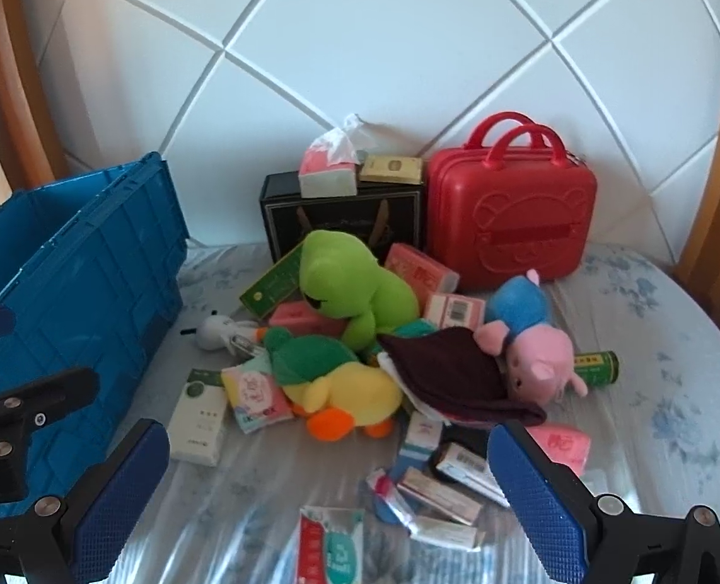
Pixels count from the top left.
depth of the packet at 331,550
(in inches) Answer: 14.4 inches.
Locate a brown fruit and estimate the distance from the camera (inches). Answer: I can't find the brown fruit in this picture.
The point at 590,482 is how far from the camera in inches? Answer: 15.8 inches.
